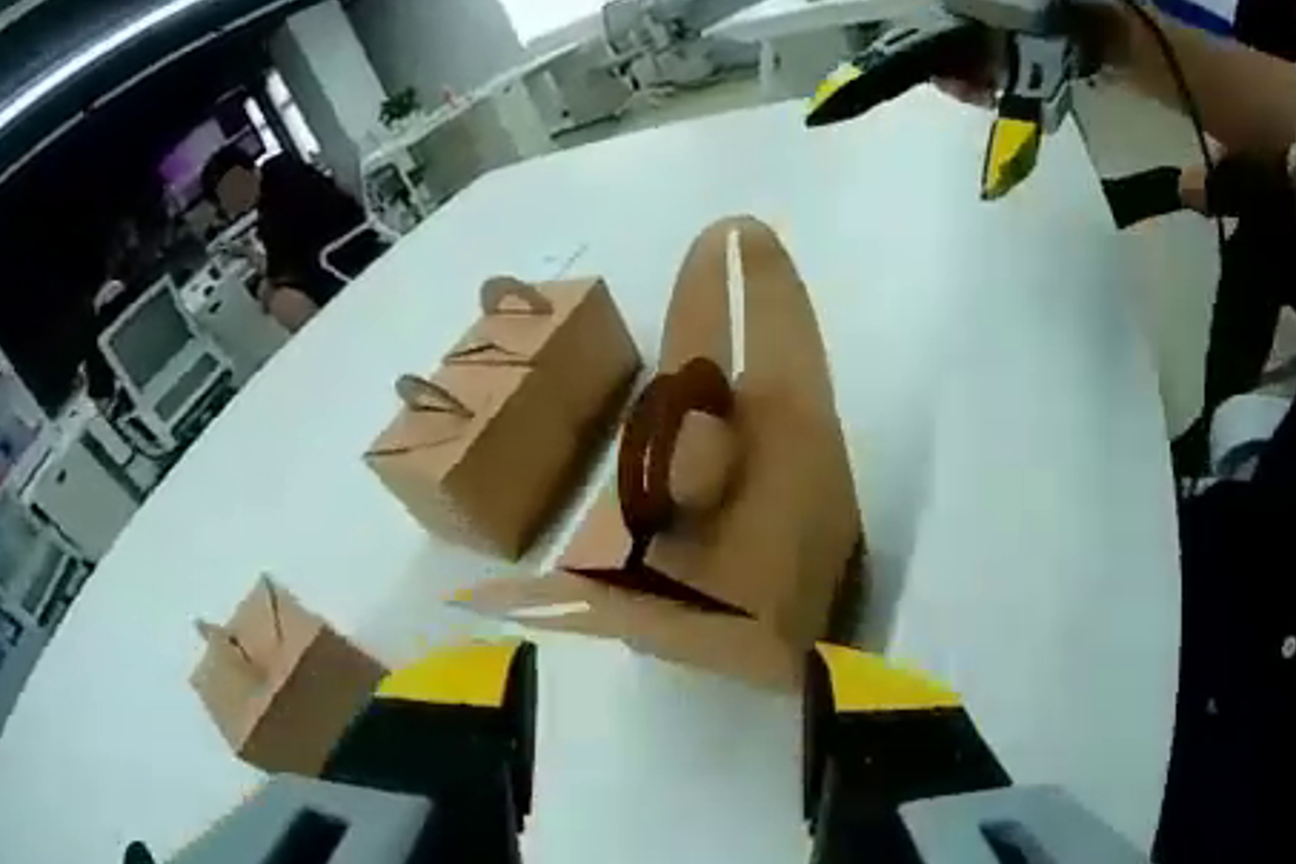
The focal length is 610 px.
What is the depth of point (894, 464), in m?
0.314
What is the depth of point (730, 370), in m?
0.258
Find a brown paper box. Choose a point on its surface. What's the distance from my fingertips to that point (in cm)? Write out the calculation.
Where the fingertips would meet: pixel (641, 607), depth ≈ 12.4 cm
Brown paper box: pixel (484, 447), depth ≈ 33.9 cm
Ahead = object depth - fingertip depth = 33.9 - 12.4 = 21.5 cm
Right of the fingertips ≈ -9.5 cm
Down from the fingertips ≈ -0.8 cm
Straight-line distance = sqrt(ahead^2 + right^2 + down^2) = sqrt(21.5^2 + (-9.5)^2 + (-0.8)^2) = 23.5 cm
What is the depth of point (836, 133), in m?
0.722
